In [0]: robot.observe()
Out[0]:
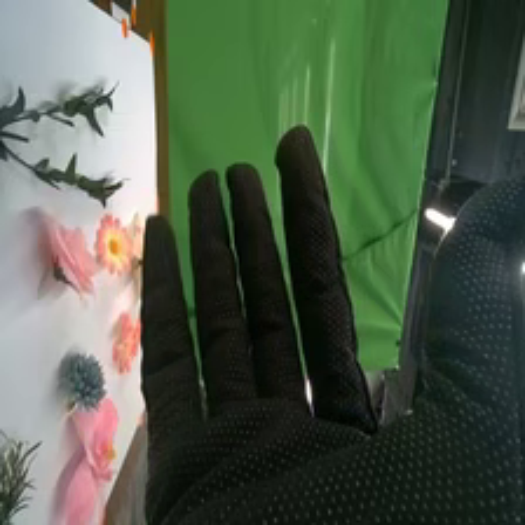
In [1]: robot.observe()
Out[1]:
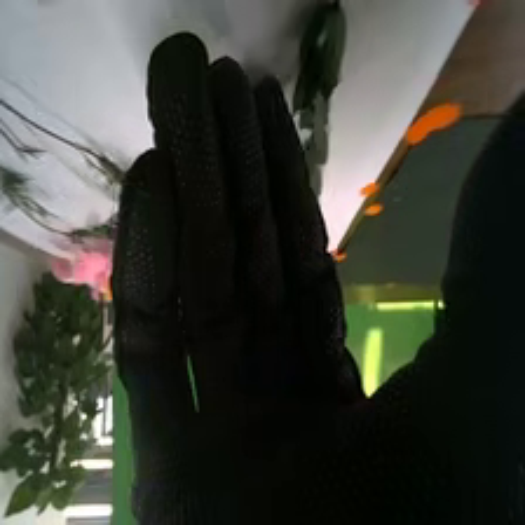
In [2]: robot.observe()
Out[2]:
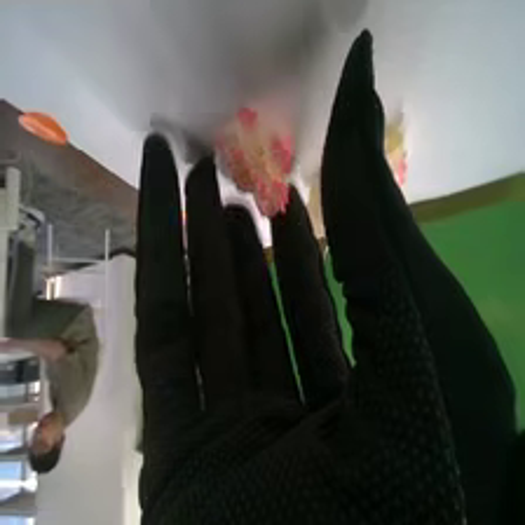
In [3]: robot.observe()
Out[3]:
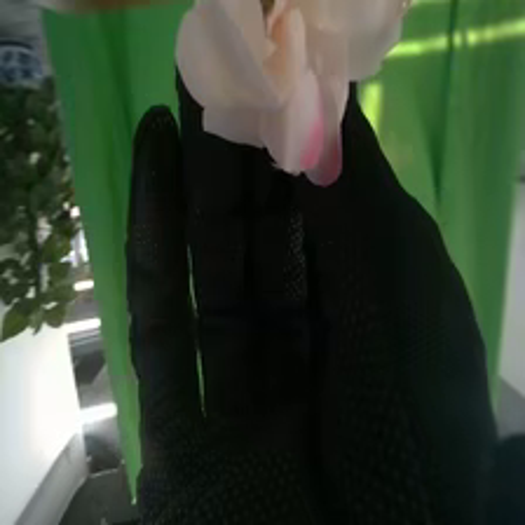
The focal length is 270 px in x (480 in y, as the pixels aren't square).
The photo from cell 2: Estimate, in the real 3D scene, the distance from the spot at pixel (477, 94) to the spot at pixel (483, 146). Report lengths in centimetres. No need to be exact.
6 cm

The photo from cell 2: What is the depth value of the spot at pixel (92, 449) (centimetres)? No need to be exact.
250 cm

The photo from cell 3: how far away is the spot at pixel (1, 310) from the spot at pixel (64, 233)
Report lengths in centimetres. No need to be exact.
57 cm

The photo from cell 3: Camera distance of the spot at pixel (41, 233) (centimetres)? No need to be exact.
237 cm

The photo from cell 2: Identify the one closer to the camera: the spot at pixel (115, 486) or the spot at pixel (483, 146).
the spot at pixel (483, 146)

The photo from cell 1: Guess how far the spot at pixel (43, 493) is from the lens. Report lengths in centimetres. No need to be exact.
239 cm

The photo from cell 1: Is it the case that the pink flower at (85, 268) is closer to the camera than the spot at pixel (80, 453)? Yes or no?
yes

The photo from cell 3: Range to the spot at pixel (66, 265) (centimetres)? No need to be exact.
251 cm

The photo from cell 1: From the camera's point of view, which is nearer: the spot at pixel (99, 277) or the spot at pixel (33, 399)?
the spot at pixel (99, 277)

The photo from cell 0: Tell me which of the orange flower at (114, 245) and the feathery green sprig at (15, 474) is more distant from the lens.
the orange flower

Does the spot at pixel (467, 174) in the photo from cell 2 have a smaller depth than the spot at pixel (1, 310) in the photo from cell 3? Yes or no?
yes

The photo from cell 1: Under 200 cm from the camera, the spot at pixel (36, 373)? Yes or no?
no

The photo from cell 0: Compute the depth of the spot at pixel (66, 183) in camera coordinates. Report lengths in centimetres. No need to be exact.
23 cm

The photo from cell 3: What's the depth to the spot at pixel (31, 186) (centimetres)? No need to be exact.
224 cm

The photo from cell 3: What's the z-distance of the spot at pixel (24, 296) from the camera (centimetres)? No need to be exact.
232 cm

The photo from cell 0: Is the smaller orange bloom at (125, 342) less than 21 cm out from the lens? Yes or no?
no

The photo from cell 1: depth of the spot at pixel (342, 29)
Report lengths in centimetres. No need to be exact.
10 cm

